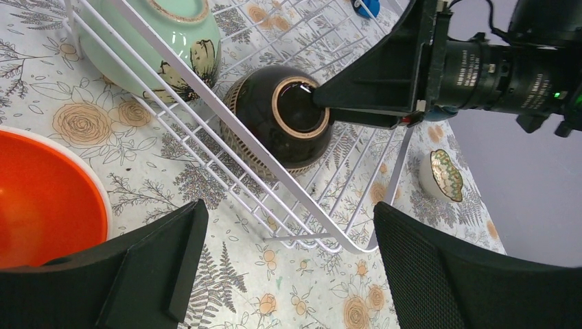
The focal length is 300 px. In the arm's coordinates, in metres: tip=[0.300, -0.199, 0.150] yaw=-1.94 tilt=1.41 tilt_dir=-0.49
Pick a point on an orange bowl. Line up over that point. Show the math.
Orange bowl: at (42, 199)
Going straight down, the gripper lands at: (193, 253)
Gap right in the image ≈ -0.107 m
Gap up in the image ≈ 0.013 m
Image right, in the arm's axes = (cos(yaw), sin(yaw)) = (cos(-1.94), sin(-1.94)) = (-0.361, -0.933)
Image up, in the arm's axes = (-sin(yaw), cos(yaw)) = (0.933, -0.361)
Move = gap right · image right + gap up · image up = -0.107 · (-0.361, -0.933) + 0.013 · (0.933, -0.361) = (0.051, 0.095) m
Target = tip + move = (0.300, -0.199) + (0.051, 0.095) = (0.351, -0.104) m
Length of the move = √(0.051² + 0.095²) = 0.108 m
Lined up to begin with (within 0.02 m)? 0.108 ≥ 0.02, so no
